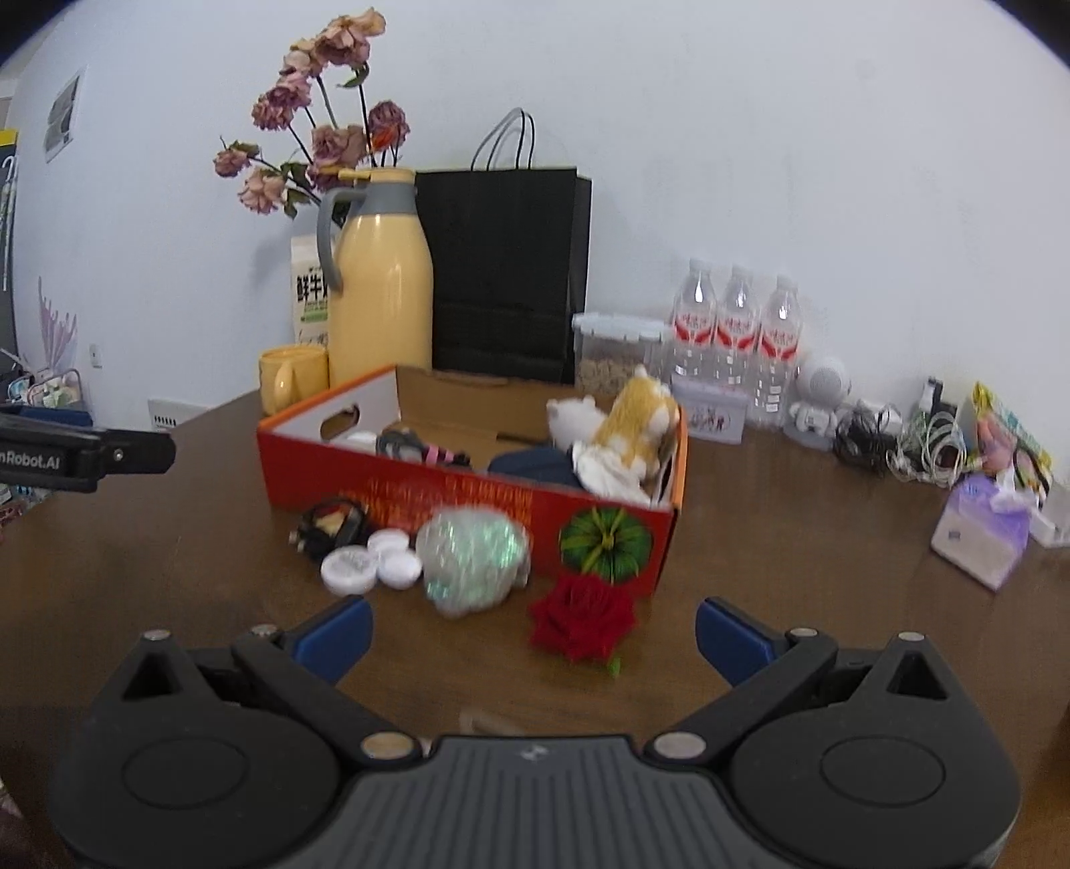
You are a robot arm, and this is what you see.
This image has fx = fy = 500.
> How wide is the red rose at (582, 619), so I know how far to open the claw?
Something like 5.8 cm.
> Between the red rose at (582, 619) and the small tin at (713, 415), which is further from where the shot was taken?
The small tin sits farther back.
